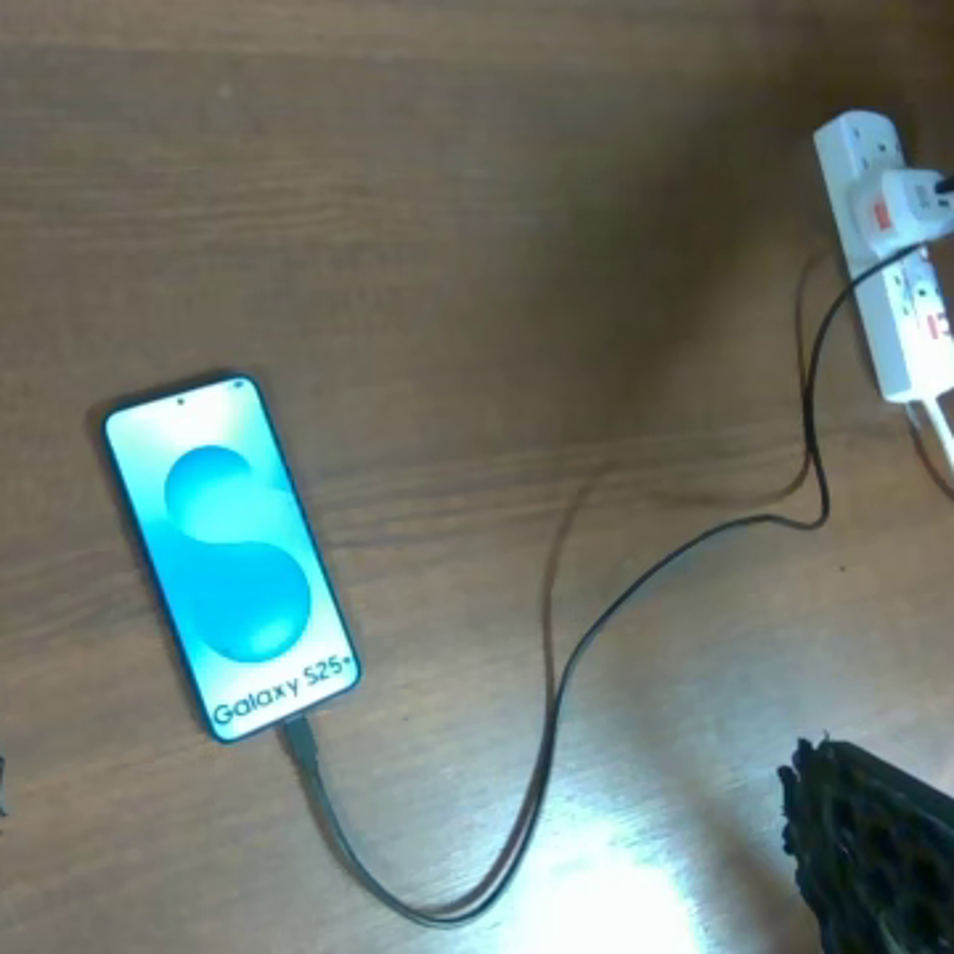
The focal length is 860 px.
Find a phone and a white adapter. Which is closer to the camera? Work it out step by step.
Phone: at (192, 441), depth ≈ 39.8 cm
White adapter: at (894, 213), depth ≈ 56.1 cm
Depths: 39.8 < 56.1
Closer: phone
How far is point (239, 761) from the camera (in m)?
0.390
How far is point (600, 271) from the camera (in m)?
0.523
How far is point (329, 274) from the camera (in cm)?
45.1
